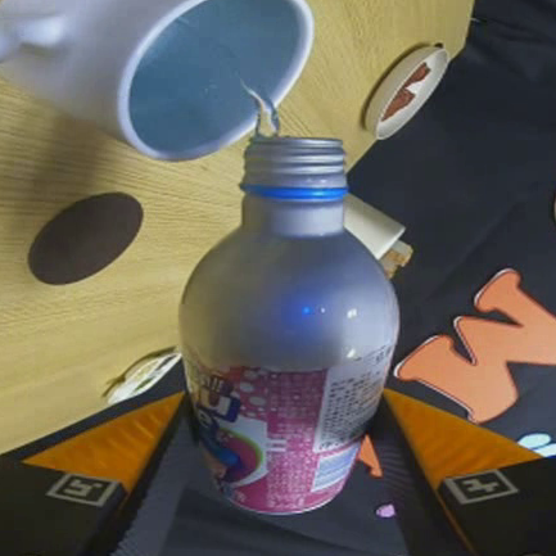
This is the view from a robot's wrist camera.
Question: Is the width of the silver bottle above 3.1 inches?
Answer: no

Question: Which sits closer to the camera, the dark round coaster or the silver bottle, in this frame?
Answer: the silver bottle

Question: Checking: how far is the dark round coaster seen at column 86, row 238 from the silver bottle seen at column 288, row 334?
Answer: about 9.2 inches

